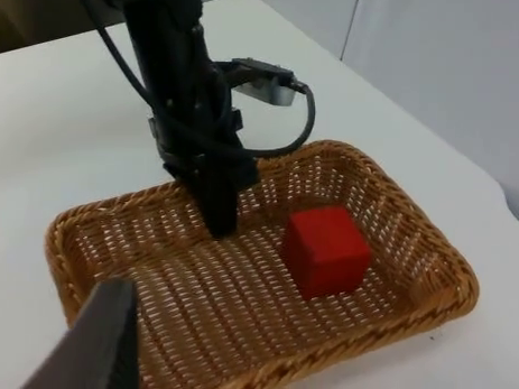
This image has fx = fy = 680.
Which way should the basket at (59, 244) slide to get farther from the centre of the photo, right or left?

Left.

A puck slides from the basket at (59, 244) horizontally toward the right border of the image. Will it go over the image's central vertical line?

Yes.

